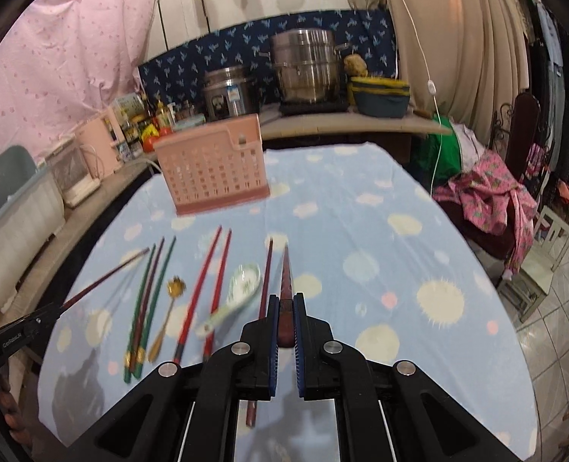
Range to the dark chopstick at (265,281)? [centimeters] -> I'd estimate 27.8cm.
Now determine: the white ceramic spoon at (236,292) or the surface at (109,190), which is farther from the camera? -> The surface at (109,190), it's more distant.
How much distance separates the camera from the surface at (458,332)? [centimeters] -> I'd estimate 18.2cm.
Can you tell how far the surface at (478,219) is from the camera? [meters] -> Maybe 0.662m.
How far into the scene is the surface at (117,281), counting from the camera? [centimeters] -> Looks like 30.8cm.
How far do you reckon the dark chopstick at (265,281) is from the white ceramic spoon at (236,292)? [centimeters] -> About 3.7cm, straight-line.
